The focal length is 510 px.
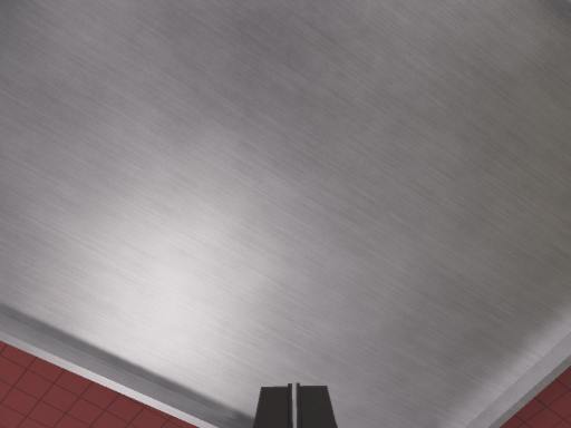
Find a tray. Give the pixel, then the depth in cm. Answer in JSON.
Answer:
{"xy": [291, 202], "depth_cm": 20.5}

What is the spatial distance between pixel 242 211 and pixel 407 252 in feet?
0.237

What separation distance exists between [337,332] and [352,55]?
0.405 feet

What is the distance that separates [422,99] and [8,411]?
250 millimetres

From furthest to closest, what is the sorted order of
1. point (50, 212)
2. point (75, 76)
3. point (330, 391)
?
point (330, 391) → point (50, 212) → point (75, 76)

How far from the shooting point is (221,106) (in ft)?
0.615

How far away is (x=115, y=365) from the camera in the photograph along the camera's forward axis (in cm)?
24.1

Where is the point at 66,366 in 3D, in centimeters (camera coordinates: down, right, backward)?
(6.9, -9.9, -22.9)

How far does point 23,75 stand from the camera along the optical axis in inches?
7.17

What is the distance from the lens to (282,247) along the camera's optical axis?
0.214m

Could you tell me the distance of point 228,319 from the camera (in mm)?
230

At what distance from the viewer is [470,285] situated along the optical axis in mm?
223

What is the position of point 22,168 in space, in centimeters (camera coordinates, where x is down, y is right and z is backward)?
(-1.8, -10.3, -19.8)

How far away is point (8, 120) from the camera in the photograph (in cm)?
18.9

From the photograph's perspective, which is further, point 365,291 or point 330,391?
point 330,391

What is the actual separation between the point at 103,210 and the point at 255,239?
0.207 feet

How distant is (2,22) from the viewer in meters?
0.175

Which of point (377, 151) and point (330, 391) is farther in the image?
point (330, 391)
